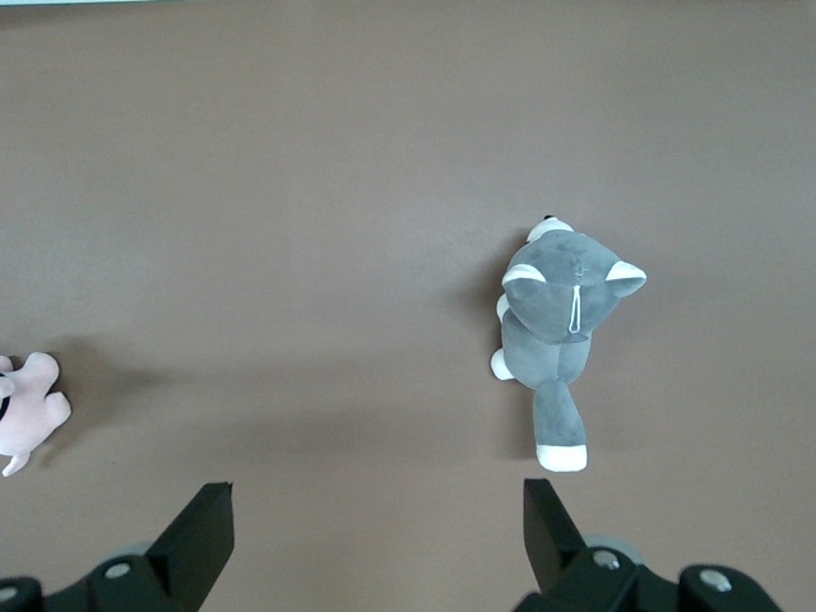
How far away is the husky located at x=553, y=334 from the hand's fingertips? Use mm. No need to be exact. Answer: 374
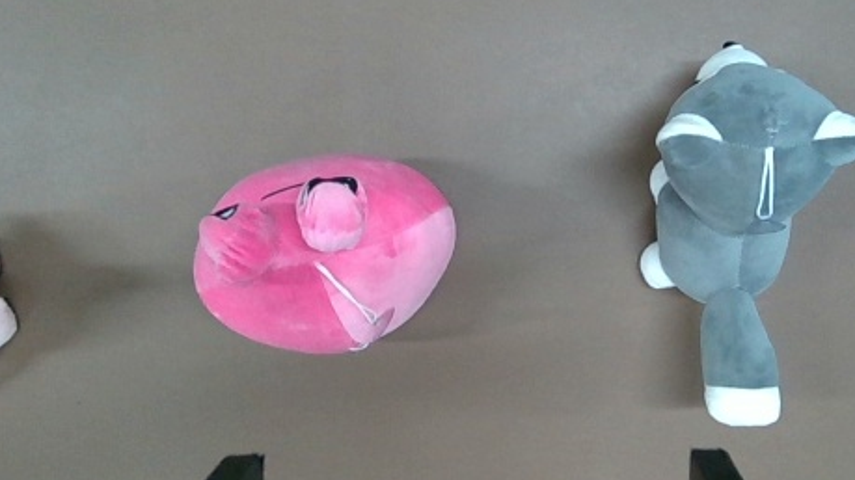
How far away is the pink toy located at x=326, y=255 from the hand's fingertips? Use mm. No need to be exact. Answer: 317
